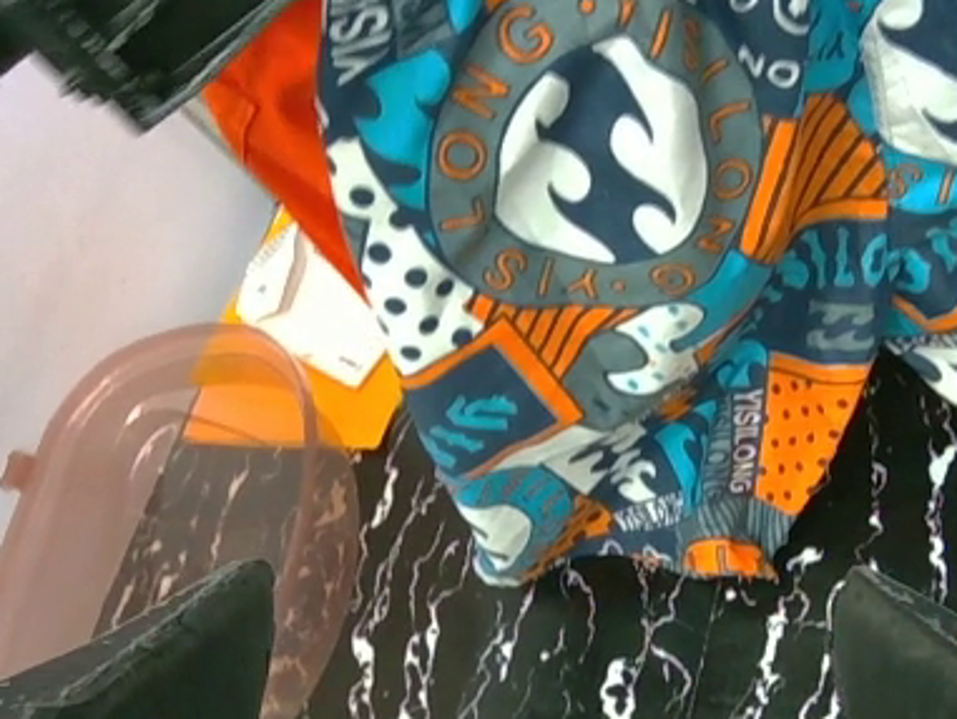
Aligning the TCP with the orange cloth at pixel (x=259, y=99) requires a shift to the left.
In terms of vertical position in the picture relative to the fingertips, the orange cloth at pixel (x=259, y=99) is further up.
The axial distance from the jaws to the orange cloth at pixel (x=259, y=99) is 30.2 centimeters.
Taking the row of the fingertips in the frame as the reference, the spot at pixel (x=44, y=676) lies below it.
